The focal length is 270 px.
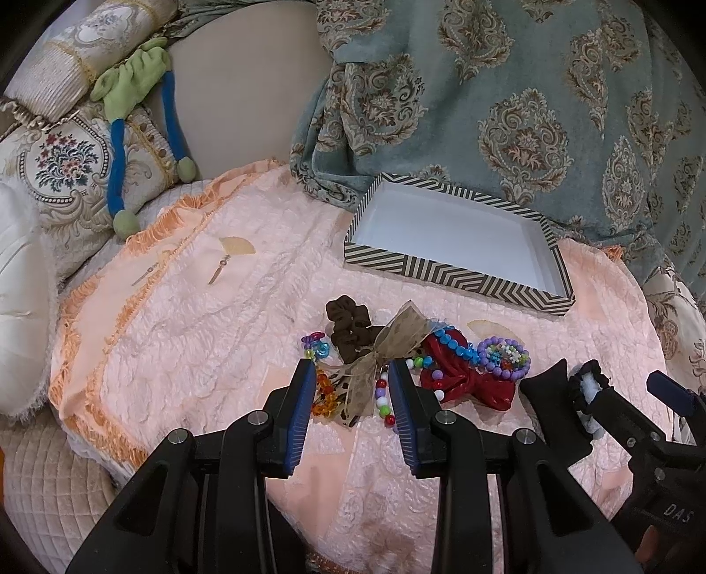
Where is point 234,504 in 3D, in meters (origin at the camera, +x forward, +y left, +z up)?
(0.043, 0.027, -0.047)

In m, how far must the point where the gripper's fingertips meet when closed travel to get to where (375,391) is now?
0.109

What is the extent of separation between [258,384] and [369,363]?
10.2cm

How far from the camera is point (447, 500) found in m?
0.046

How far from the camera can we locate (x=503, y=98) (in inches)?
14.39

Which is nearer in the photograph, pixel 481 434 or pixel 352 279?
pixel 481 434

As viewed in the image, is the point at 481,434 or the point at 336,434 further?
the point at 336,434

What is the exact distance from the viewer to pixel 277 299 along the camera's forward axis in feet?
0.933

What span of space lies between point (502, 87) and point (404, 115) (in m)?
0.223

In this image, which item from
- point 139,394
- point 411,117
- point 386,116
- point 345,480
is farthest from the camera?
point 386,116

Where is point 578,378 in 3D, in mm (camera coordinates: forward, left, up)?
(189, -221, -81)

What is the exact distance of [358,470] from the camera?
0.182m

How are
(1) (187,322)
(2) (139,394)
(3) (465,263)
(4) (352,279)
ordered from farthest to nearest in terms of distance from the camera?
(3) (465,263)
(4) (352,279)
(1) (187,322)
(2) (139,394)

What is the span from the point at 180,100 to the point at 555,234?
978mm

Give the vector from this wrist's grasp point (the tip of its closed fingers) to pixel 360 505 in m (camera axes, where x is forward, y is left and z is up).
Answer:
(0.033, -0.006, -0.125)

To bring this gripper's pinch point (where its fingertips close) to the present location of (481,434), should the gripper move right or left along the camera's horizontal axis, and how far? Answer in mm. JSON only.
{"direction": "right", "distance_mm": 40}

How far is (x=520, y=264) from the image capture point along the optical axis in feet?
1.216

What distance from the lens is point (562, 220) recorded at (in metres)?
0.429

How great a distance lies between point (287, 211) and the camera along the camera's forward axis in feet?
1.442

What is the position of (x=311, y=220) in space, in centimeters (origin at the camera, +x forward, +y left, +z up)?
(42.5, 6.8, 12.3)

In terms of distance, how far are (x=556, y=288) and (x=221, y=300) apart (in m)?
0.472

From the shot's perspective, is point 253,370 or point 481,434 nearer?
point 481,434

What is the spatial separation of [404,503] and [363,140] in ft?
1.752

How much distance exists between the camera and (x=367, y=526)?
0.151 metres

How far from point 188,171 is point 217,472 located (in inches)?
31.77

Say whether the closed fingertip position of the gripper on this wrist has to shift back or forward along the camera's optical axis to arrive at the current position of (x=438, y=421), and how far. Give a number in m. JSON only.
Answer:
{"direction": "back", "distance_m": 0.057}

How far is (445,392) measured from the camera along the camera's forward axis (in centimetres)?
21.8
